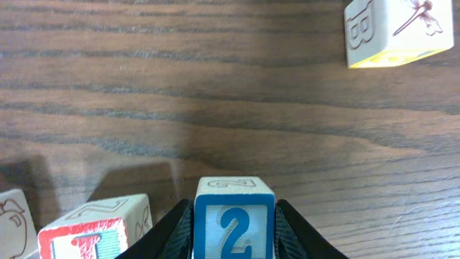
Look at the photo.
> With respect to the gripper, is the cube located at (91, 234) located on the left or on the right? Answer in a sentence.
Aligning the TCP with the cube located at (91, 234) requires a shift to the left.
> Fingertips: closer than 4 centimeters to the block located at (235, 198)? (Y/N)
Y
